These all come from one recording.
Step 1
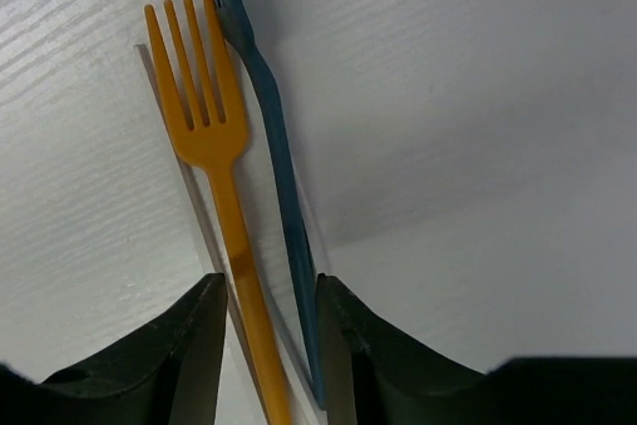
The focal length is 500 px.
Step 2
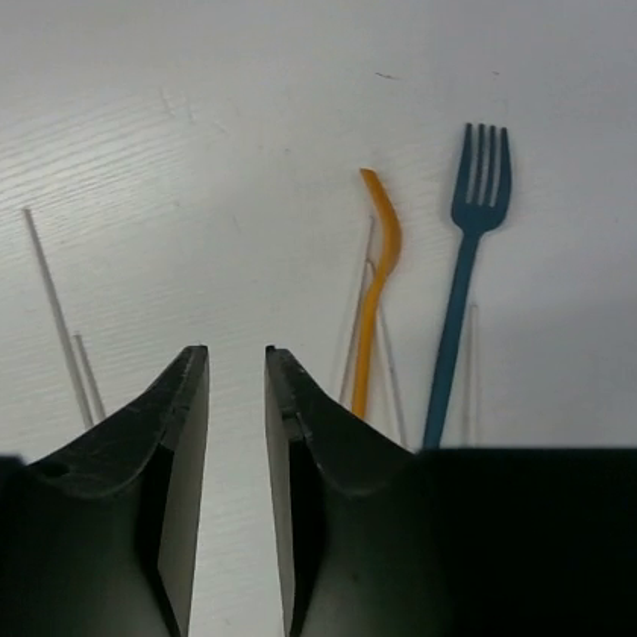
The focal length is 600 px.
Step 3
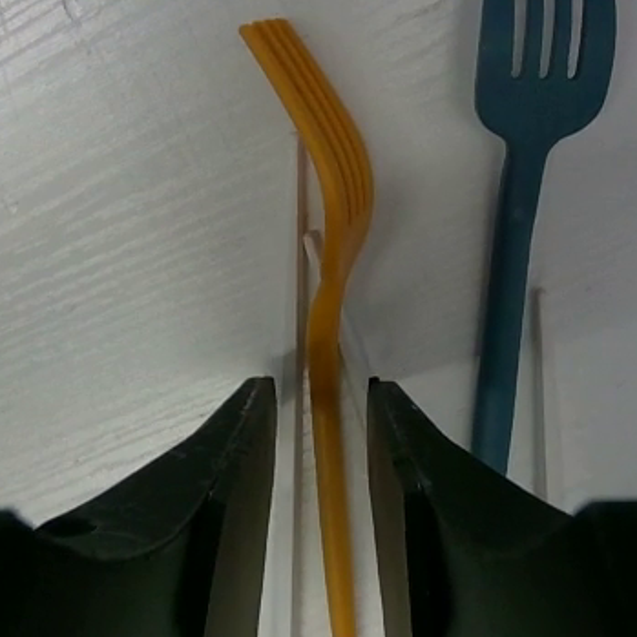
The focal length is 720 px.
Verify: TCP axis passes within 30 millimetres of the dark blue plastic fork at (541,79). No.
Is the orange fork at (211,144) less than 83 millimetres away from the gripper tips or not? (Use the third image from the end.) Yes.
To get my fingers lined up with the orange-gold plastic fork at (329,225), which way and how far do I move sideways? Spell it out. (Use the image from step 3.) Right by two millimetres.
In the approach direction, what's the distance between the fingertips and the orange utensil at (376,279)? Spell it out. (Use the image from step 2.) Ninety-four millimetres.
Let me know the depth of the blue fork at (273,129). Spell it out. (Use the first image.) One hundred forty-seven millimetres.
